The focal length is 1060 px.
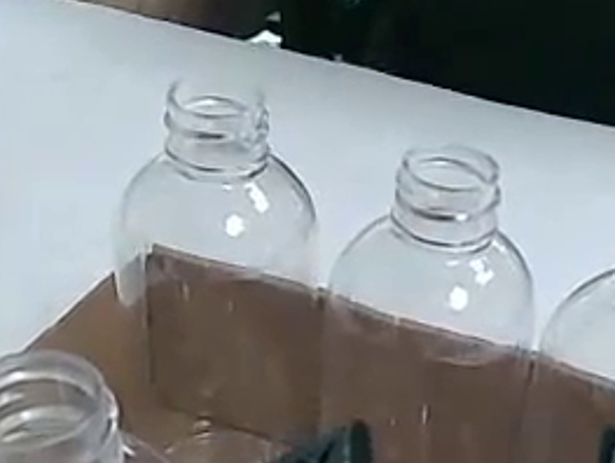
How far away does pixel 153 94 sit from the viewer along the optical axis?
45.8 centimetres

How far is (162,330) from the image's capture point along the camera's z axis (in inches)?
10.42

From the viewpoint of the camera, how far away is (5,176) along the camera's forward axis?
396 millimetres

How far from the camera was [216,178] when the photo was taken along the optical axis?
230 mm

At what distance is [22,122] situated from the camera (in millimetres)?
430

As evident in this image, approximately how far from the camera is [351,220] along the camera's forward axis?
398mm

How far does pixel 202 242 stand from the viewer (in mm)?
234
